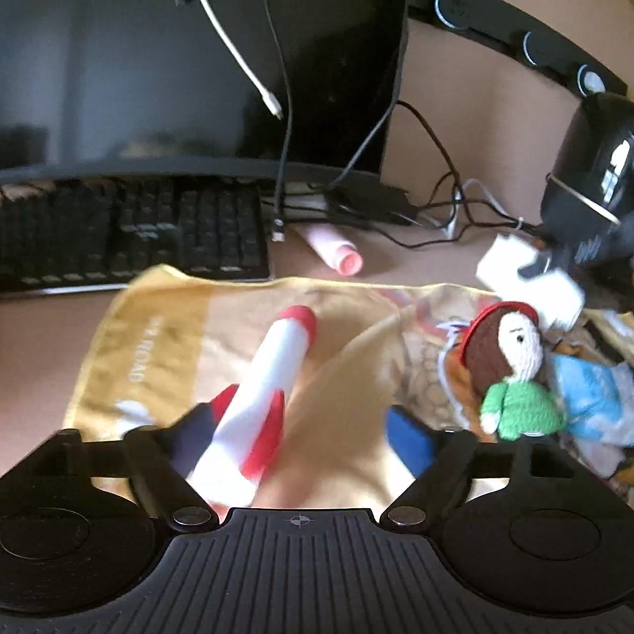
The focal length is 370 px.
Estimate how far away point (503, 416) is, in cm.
21.6
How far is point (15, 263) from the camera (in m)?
0.260
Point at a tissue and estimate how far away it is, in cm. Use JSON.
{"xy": [527, 278], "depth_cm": 29.9}
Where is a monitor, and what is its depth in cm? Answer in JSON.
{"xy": [152, 83], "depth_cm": 25.4}
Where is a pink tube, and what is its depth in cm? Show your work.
Location: (337, 251)
Edge pixels: (318, 256), (342, 234)
Span in pixels = √((342 - 318)² + (256 - 234)²) = 33 px
True span ≈ 3.3 cm
Distance from the camera = focal length · true span / span in pixels = 370 · 3.3 / 33 = 37.0 cm
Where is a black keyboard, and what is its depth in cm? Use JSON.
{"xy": [103, 234], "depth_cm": 29.5}
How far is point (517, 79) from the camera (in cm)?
38.6
